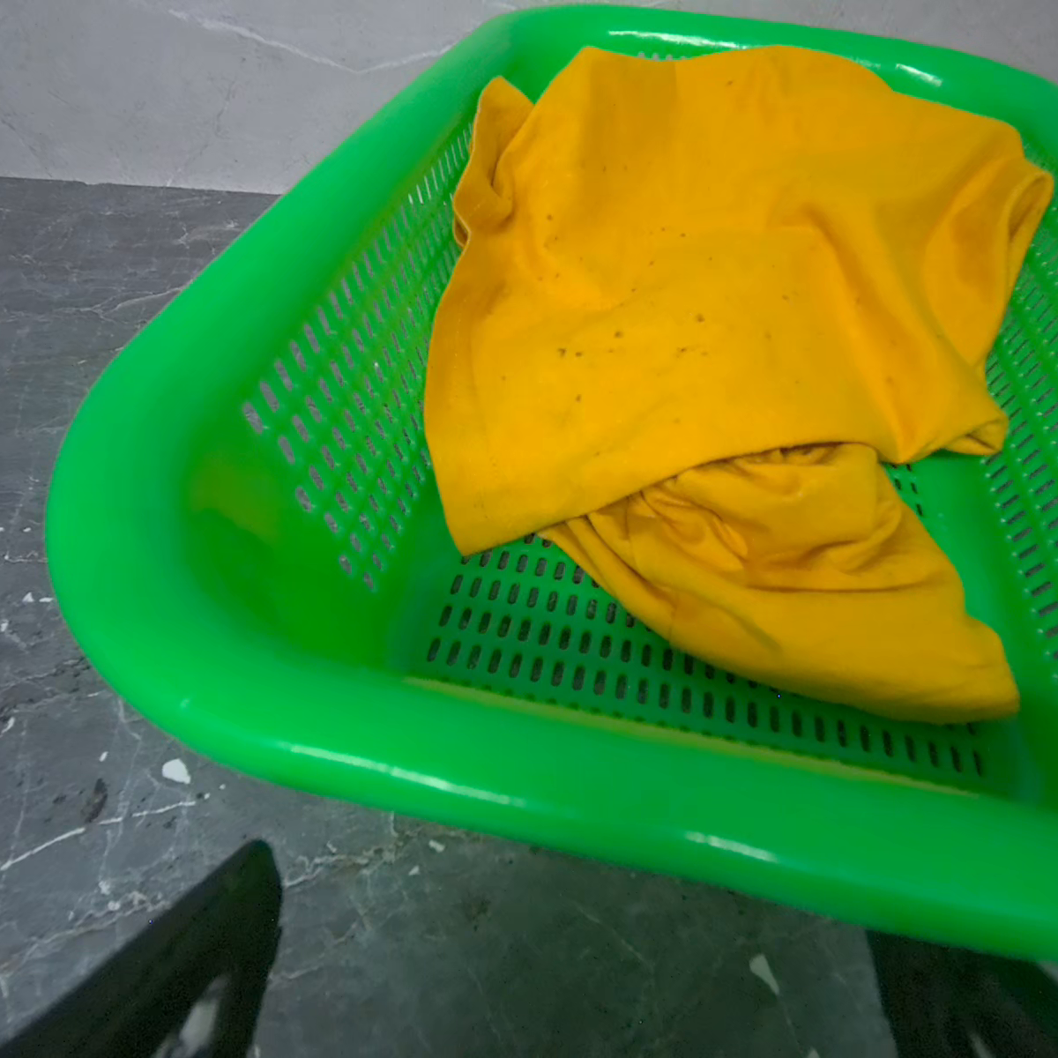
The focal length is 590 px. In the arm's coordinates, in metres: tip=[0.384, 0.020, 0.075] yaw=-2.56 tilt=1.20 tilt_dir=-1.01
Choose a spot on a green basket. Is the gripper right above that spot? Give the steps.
Green basket: pixel (245, 465)
Where the gripper would land: (574, 945)
Gap right in the picture ≈ -0.070 m
Gap up in the picture ≈ 0.061 m
Picture right, in the arm's axes = (cos(yaw), sin(yaw)) = (cos(-2.56), sin(-2.56)) = (-0.836, -0.549)
Picture up, in the arm's axes = (-sin(yaw), cos(yaw)) = (0.549, -0.836)
Move = gap right × picture right + gap up × picture up = -0.070 × (-0.836, -0.549) + 0.061 × (0.549, -0.836) = (0.092, -0.013) m
New position = tip + move = (0.384, 0.020) + (0.092, -0.013) = (0.476, 0.007) m
Distance to move = √(0.092² + (-0.013)²) = 0.093 m
Lined up (within 0.02 m)? 0.093 ≥ 0.02, so no
